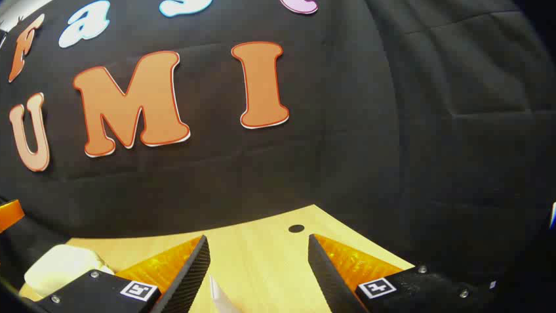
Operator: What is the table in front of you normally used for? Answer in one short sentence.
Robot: It is used for putting things on or working at.
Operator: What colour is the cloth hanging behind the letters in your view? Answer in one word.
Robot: Black
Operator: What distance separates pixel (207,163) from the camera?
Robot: 62.8cm
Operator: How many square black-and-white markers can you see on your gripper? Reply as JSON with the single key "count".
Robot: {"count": 2}
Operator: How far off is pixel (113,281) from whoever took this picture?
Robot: 5.6cm
